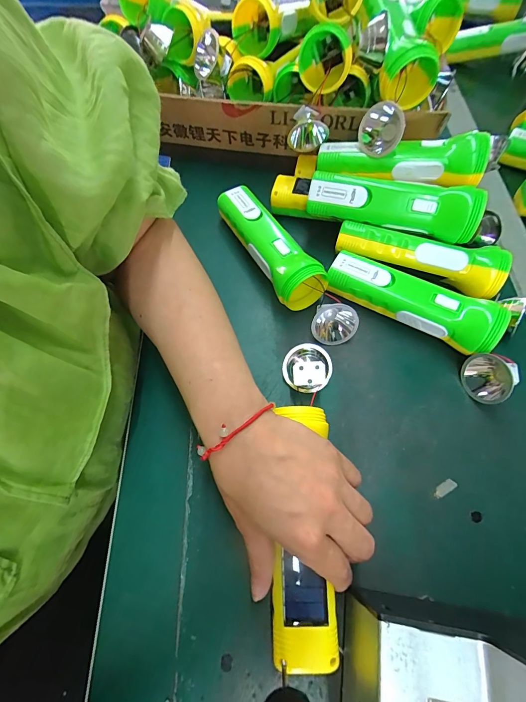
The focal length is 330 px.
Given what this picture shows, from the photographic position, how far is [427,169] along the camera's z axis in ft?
1.12

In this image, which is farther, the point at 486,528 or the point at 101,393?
the point at 486,528

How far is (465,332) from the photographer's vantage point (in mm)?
302

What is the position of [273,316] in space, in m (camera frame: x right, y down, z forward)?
(0.011, -0.036, 0.347)

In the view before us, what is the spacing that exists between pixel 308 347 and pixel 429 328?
12.0 centimetres

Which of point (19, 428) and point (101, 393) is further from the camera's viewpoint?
point (101, 393)

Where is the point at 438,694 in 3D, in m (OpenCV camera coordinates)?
(0.087, 0.170, 0.163)

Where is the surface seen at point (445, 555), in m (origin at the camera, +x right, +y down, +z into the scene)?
(0.145, 0.162, 0.262)

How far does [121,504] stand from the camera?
293 millimetres

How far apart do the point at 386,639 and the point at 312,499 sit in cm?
7.6

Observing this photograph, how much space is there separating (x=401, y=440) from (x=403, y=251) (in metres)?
0.19

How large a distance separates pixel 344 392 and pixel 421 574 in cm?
15.3

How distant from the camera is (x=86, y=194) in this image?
16.5 cm

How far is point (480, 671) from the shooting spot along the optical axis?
6.58 inches

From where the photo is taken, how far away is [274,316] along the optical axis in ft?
1.14

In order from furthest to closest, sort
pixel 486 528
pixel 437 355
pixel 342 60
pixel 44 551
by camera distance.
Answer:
pixel 342 60 > pixel 437 355 > pixel 486 528 > pixel 44 551

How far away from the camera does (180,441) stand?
1.030ft

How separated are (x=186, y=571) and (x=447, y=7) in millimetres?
645

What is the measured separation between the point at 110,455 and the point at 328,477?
0.562ft

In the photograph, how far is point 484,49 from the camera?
24.30 inches

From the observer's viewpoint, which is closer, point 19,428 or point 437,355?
point 19,428

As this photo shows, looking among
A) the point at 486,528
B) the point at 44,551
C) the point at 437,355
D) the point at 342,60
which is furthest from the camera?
the point at 342,60

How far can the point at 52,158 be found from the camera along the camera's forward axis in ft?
0.51
